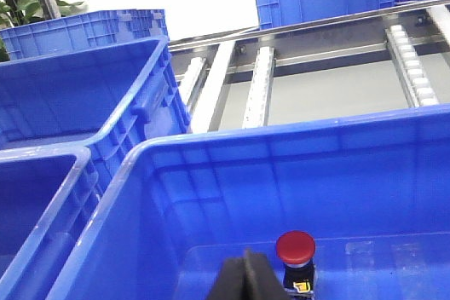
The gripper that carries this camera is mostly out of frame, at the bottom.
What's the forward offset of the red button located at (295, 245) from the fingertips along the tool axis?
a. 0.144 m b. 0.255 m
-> b
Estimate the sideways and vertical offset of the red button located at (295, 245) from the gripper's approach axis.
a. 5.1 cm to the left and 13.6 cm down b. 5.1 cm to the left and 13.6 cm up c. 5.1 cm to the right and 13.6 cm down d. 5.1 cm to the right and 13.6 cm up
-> c
